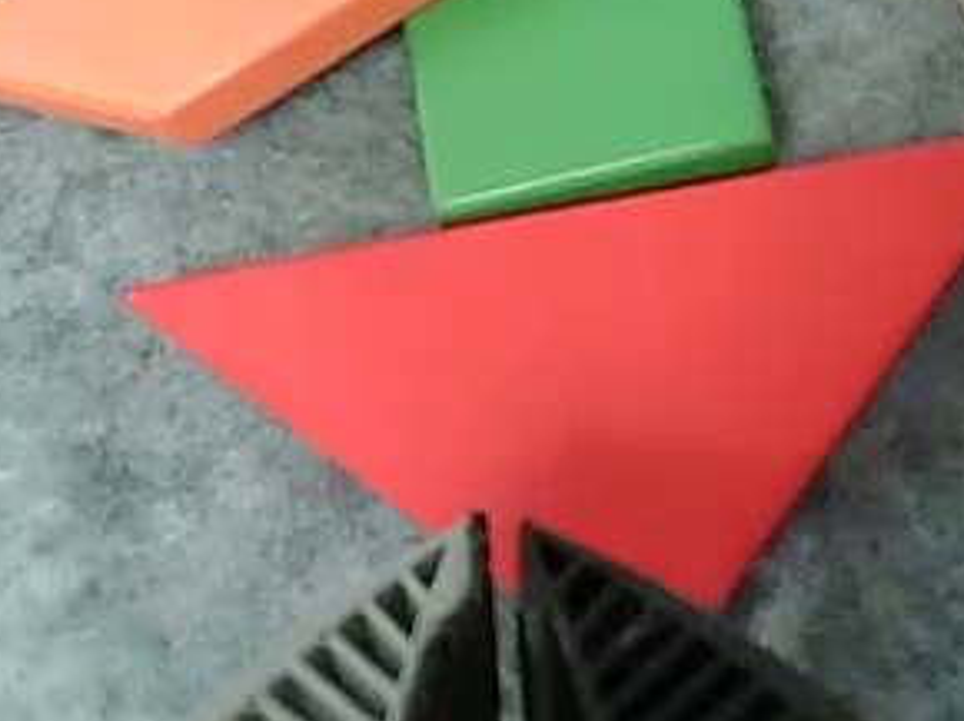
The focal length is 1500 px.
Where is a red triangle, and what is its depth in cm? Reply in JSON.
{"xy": [623, 373], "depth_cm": 14.9}
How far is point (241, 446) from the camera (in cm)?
16.2
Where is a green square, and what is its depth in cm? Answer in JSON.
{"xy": [580, 74], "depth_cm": 16.0}
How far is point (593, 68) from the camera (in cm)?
16.0
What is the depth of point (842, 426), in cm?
14.7
